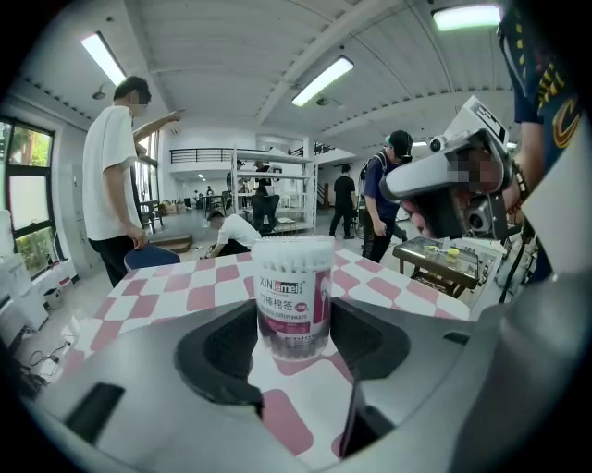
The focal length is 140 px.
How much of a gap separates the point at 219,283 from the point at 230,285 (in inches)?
1.32

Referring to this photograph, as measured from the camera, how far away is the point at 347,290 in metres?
0.309

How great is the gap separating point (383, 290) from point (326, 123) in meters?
4.235

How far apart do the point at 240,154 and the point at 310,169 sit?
195.0 centimetres

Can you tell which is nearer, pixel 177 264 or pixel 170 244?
pixel 177 264

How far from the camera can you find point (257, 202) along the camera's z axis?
2287mm

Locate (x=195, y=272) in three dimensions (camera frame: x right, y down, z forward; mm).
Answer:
(-299, 115, 362)

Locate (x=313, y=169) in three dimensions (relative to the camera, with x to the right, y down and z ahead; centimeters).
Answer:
(50.7, -180.7, 366.9)

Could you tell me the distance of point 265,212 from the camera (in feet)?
7.922

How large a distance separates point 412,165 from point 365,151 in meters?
6.190

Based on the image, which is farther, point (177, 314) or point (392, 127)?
point (392, 127)

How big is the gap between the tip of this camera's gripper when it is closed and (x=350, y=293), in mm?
240

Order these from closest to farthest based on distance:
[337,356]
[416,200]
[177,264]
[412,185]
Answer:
[412,185] → [416,200] → [337,356] → [177,264]

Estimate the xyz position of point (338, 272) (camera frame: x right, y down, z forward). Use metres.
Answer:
(0.125, 0.114, 0.388)

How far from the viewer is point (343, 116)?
8.800 ft

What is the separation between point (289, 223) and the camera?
2.915 meters

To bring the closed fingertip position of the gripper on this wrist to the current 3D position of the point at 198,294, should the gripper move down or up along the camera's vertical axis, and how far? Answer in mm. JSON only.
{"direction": "down", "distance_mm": 89}

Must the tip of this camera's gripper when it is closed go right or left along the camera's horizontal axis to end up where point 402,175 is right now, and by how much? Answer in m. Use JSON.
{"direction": "right", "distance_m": 0.087}

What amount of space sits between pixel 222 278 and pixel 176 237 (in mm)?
3079

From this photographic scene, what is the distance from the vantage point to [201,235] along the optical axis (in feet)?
10.349

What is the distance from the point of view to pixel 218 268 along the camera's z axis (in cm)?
39.3

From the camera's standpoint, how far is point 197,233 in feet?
10.755

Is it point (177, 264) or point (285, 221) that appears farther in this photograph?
point (285, 221)

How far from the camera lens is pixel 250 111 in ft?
7.980

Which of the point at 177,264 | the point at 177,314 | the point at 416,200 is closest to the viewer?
the point at 416,200

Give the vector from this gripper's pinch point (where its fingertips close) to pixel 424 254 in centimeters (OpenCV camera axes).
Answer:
(90.0, 9.1, 65.9)

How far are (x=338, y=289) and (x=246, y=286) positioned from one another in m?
0.223
